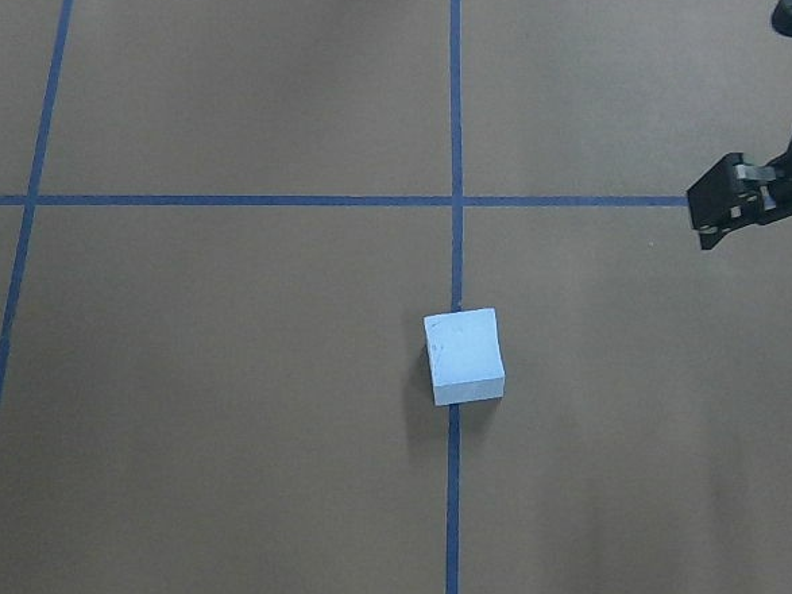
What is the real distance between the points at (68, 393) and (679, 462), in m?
0.536
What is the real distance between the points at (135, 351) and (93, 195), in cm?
16.6
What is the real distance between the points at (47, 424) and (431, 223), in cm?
38.3
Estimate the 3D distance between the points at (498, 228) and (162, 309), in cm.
31.7
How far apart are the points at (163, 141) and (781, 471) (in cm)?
65.6
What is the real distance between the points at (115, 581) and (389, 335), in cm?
30.5
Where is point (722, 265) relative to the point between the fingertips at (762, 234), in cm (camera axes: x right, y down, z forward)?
2.1, 1.2, 19.6
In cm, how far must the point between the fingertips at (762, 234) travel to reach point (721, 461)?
22.7
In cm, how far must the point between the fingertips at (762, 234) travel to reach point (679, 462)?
23.0
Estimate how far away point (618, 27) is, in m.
0.976
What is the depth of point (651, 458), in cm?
81.4
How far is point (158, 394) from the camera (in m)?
0.827
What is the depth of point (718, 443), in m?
0.821
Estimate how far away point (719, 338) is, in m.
0.854
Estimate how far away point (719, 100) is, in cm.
94.1
